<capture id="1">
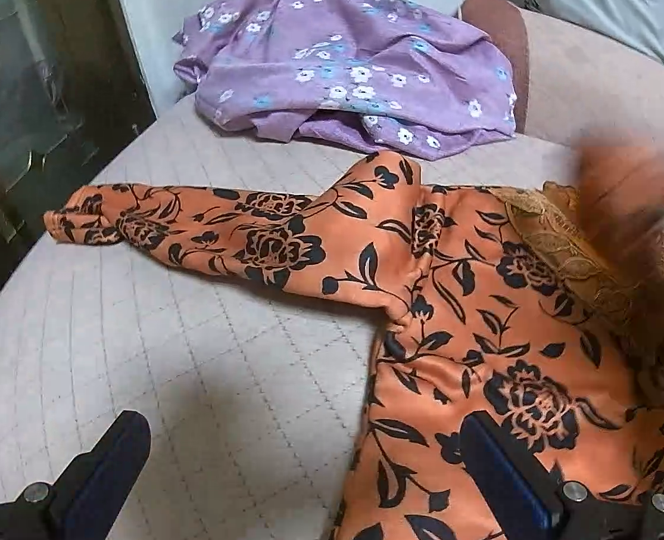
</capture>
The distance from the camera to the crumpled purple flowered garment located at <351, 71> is 403 mm.
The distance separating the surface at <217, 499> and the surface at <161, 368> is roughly 105 mm.
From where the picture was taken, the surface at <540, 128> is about 516 mm away.
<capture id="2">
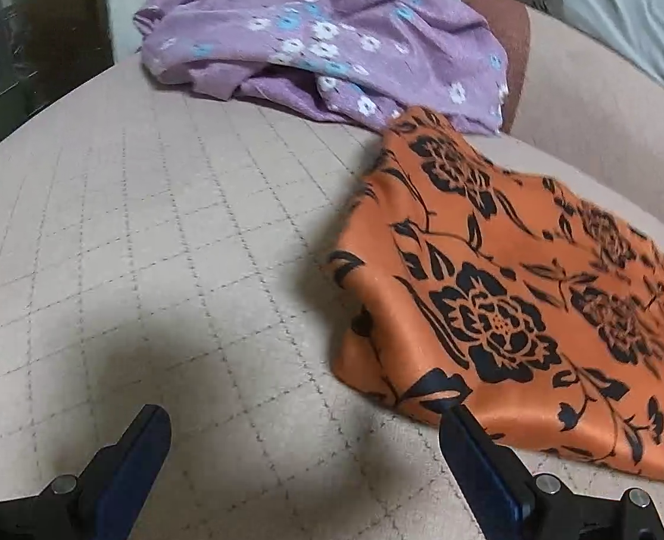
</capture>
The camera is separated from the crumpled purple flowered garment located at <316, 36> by 314 mm.
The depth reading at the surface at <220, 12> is 317 mm.
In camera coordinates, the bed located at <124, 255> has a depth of 192 mm.
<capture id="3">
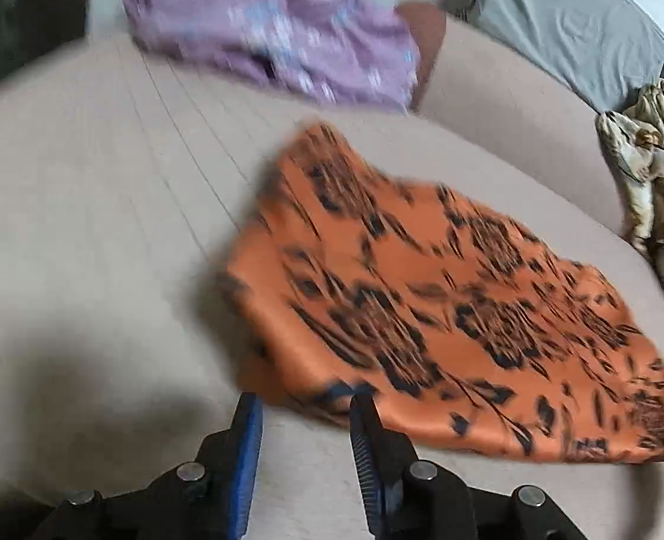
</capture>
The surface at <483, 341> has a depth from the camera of 218 mm.
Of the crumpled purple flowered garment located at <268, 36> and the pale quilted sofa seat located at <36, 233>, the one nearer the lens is the pale quilted sofa seat.
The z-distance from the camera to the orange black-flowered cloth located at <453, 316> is 229 mm.
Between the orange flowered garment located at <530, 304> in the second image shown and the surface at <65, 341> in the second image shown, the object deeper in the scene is the orange flowered garment located at <530, 304> in the second image shown.
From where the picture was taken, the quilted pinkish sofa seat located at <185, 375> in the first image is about 232 mm away.
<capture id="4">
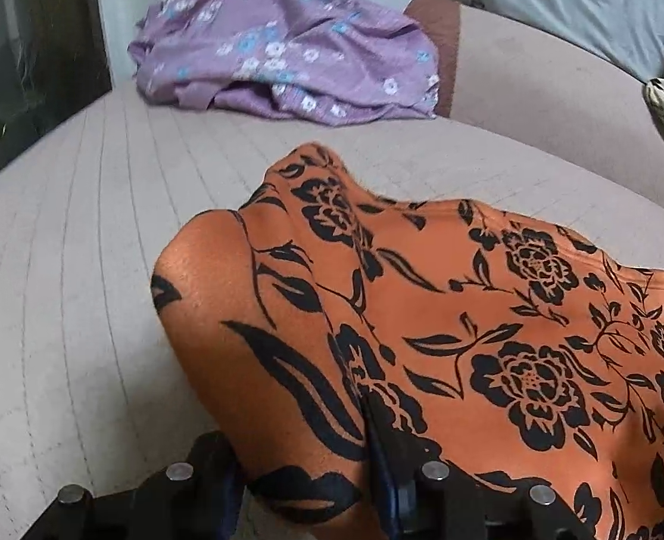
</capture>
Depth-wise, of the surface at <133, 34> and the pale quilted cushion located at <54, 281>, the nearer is the pale quilted cushion located at <54, 281>.
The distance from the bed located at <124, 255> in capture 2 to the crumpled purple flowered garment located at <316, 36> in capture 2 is 279 mm.
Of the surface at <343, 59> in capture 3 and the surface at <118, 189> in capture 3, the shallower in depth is the surface at <118, 189> in capture 3.
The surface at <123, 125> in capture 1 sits 855 mm from the camera.
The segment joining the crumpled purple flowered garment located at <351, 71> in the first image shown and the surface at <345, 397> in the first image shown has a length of 372 mm.
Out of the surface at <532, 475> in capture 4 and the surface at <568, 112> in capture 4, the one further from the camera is the surface at <568, 112> in capture 4.
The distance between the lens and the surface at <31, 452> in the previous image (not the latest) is 105 mm.
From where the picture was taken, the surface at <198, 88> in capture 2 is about 340 mm away.
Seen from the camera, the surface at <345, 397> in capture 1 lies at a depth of 221 mm.
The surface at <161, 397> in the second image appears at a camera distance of 139 mm.
